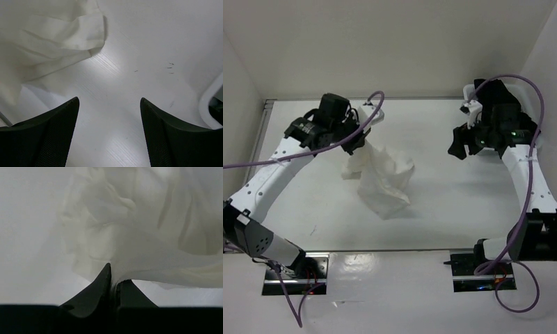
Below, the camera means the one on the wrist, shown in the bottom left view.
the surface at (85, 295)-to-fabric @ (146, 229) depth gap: 29 centimeters
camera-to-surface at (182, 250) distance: 37 centimeters
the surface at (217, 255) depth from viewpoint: 35 centimeters
